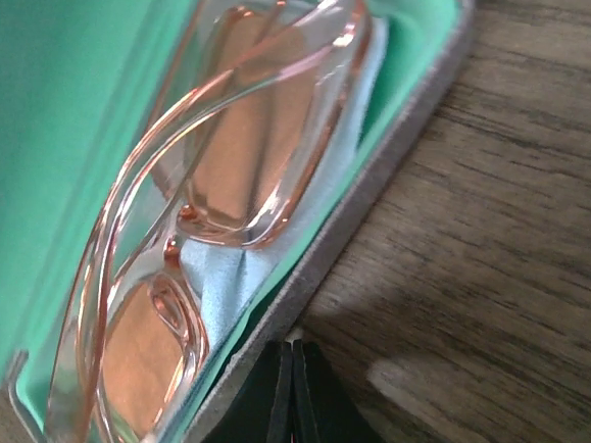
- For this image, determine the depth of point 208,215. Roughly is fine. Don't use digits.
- Ten centimetres.
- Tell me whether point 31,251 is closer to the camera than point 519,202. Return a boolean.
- False
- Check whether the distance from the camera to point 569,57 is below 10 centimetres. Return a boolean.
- True
